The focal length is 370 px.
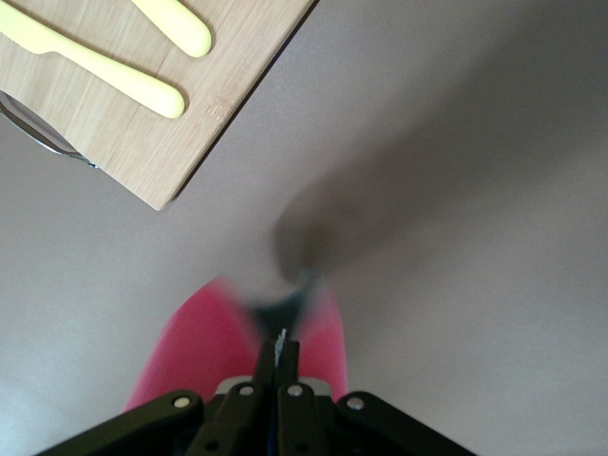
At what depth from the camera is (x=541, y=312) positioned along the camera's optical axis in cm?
30.5

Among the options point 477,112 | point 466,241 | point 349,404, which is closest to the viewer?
point 349,404

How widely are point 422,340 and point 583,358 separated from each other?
5.45 inches

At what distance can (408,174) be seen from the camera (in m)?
0.27

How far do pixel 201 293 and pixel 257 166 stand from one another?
0.11m

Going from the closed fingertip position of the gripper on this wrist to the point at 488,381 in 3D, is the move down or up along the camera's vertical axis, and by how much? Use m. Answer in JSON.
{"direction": "down", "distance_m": 0.086}

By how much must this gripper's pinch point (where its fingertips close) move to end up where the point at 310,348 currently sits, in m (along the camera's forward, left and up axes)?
(0.012, -0.013, 0.003)

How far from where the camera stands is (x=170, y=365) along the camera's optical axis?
16.9 cm

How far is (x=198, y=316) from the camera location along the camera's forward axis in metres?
0.20

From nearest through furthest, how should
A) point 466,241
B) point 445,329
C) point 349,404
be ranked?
point 349,404
point 466,241
point 445,329

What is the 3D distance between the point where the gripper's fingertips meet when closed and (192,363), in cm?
4.2

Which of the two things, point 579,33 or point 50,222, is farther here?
point 50,222

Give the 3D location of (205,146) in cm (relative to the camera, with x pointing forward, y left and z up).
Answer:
(26.9, 7.4, 6.1)

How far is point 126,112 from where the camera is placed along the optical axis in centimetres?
26.5

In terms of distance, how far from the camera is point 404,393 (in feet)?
1.24

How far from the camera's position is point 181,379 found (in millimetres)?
161

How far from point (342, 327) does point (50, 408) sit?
45.3cm

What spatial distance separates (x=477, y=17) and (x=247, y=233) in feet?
0.73

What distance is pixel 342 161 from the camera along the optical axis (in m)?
0.27

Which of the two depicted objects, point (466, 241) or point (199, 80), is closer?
point (199, 80)

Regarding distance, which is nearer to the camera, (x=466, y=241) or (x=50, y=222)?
(x=466, y=241)

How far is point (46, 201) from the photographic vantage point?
0.34m

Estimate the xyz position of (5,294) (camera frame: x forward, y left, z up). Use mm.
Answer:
(410, 339, -73)

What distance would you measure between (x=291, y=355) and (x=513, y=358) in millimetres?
279

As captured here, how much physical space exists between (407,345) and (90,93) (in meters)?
0.34

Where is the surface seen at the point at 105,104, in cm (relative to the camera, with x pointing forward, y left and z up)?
(26.5, 14.6, 9.1)

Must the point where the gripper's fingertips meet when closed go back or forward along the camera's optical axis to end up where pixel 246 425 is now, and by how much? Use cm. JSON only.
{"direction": "back", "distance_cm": 6.7}
